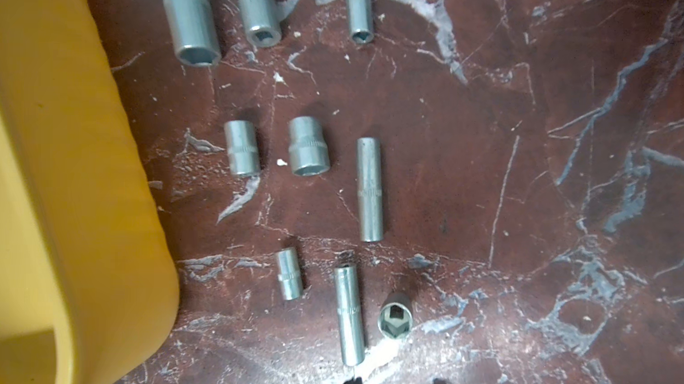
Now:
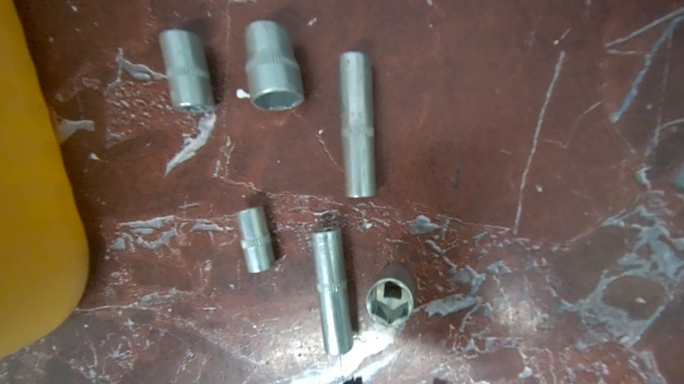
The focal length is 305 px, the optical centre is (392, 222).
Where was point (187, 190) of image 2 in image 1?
[234, 235]
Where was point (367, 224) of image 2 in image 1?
[376, 261]
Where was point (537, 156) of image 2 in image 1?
[503, 209]
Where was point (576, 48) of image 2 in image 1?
[527, 133]
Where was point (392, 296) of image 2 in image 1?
[396, 317]
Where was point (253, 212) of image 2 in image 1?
[288, 252]
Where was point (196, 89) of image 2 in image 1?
[249, 162]
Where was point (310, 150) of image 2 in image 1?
[332, 204]
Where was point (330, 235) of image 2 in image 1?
[349, 270]
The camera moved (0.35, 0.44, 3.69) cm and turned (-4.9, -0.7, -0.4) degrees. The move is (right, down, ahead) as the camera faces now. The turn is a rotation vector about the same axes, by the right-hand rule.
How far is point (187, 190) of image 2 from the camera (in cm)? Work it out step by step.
Same point in image 1: (234, 235)
Lens distortion: small
Corrected for the turn = (234, 235) rotated by (4.9, 0.7, 0.4) degrees = (239, 208)
Shift in x = 239 - 187 = 52 px
Pixels from centre = 239 - 392 = -153 px
Depth = (focal length * move right - pixels from centre * move ahead) / shift = (305 * 0.35 - (-153) * 3.69) / 52 = (106.75 - (-564.57)) / 52 = 671.32 / 52 = 12.9 cm
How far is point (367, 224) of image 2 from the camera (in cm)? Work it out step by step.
Same point in image 1: (376, 261)
Lens distortion: small
Corrected for the turn = (376, 261) rotated by (4.9, 0.7, 0.4) degrees = (380, 235)
Shift in x = 380 - 367 = 13 px
Pixels from centre = 380 - 392 = -12 px
Depth = (focal length * move right - pixels from centre * move ahead) / shift = (305 * 0.35 - (-12) * 3.69) / 13 = (106.75 - (-44.28)) / 13 = 151.03 / 13 = 11.6 cm
